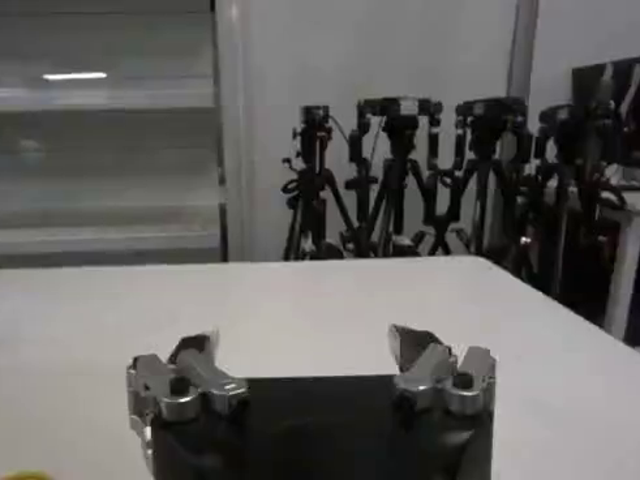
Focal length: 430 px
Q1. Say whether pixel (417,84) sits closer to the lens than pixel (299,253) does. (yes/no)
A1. no

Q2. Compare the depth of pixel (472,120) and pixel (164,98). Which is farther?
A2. Pixel (472,120) is further away.

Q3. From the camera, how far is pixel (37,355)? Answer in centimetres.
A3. It's 41 cm away.

